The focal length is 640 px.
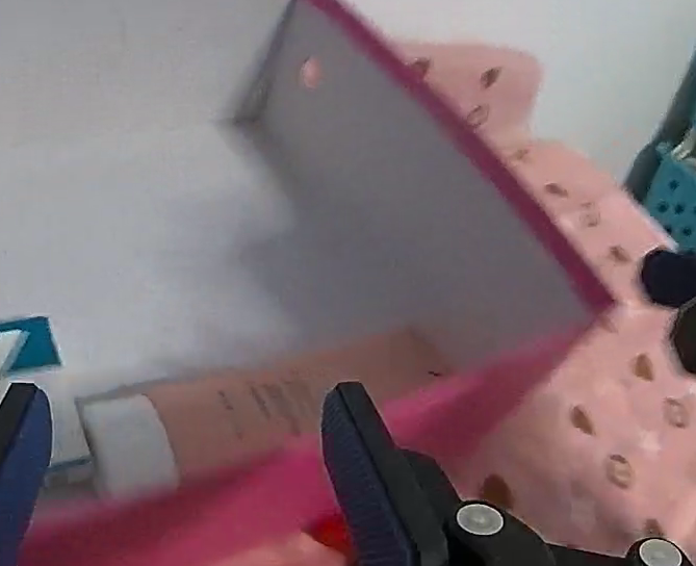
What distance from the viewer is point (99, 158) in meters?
0.322

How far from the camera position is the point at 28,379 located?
208mm

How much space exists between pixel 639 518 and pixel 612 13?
1.654 feet

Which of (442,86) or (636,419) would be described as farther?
(442,86)

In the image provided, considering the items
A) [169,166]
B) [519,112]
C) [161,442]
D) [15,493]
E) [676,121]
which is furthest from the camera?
[676,121]

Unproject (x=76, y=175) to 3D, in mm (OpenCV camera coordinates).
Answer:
(-140, -56, 309)

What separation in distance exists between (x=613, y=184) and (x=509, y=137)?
102 mm

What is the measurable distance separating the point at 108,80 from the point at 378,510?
288 mm

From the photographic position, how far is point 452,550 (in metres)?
0.082

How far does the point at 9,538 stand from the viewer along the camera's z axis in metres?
0.080

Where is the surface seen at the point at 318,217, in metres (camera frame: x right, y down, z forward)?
(-0.016, -0.036, 0.354)

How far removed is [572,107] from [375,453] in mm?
666

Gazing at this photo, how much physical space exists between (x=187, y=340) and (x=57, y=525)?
0.164 m

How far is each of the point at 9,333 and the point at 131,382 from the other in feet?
0.174

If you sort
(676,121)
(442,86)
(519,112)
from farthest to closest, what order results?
(676,121), (519,112), (442,86)

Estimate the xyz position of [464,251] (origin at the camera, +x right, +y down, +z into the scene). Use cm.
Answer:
(5.2, -1.3, 28.2)

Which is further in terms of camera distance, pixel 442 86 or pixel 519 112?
pixel 519 112

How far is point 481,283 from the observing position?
0.915 feet

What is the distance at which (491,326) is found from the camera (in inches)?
10.93

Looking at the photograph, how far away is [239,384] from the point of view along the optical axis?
0.775 ft

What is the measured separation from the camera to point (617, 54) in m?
0.652

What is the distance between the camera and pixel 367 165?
324 millimetres

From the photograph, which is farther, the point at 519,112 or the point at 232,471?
the point at 519,112
